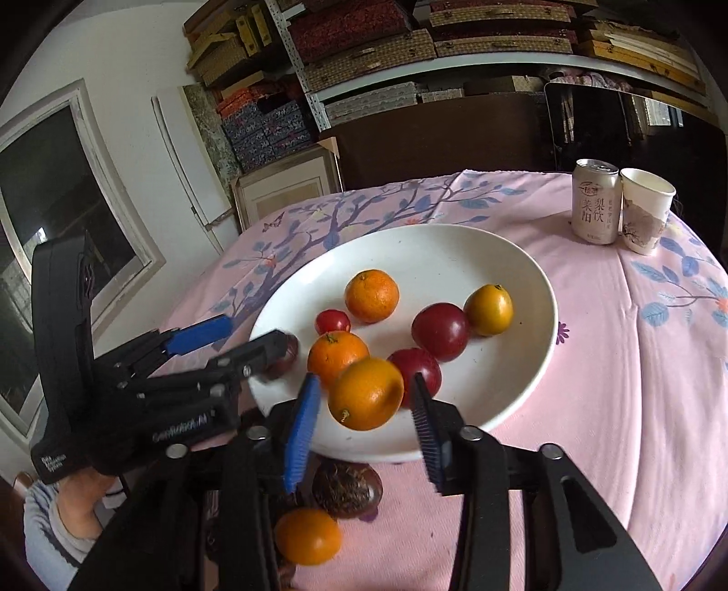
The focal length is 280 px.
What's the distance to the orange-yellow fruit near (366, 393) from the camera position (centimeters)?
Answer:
11.5 centimeters
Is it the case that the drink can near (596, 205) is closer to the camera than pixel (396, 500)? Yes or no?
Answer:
no
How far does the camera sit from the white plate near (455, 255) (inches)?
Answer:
10.9 inches
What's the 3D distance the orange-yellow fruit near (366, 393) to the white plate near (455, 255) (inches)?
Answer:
8.2 inches
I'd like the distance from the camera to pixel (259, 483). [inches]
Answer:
2.2 inches
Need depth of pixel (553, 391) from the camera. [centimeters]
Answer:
15.3 centimeters
